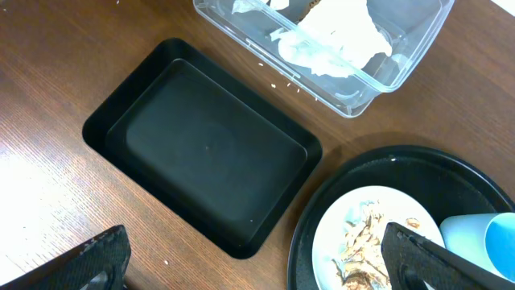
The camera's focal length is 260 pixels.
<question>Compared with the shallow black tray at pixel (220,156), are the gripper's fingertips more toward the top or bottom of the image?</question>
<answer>Bottom</answer>
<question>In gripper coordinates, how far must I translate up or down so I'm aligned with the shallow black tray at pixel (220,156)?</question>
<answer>Down 10.7 centimetres</answer>
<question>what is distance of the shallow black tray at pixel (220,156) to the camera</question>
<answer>37.4 centimetres</answer>
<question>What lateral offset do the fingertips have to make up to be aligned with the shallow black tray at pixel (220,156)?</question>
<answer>Left 5.3 centimetres</answer>
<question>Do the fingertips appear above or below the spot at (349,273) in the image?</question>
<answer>Above</answer>
